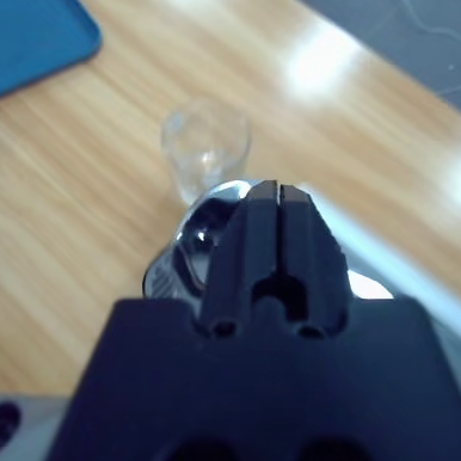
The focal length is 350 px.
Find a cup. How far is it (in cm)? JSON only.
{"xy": [204, 135], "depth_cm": 35.4}
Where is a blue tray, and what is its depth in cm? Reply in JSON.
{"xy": [2, 31], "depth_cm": 39.7}
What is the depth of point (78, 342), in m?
0.297
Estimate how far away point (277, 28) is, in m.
0.458
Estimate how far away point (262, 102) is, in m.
0.412
